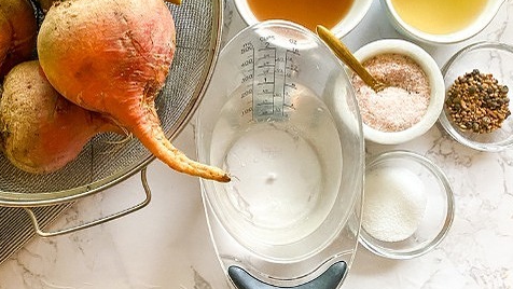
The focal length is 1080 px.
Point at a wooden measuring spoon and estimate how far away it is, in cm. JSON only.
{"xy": [348, 58], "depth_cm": 73.2}
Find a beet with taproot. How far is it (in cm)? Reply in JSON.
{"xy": [116, 62], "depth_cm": 64.1}
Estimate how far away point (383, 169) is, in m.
0.765
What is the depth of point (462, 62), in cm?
77.9
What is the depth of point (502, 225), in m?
0.778
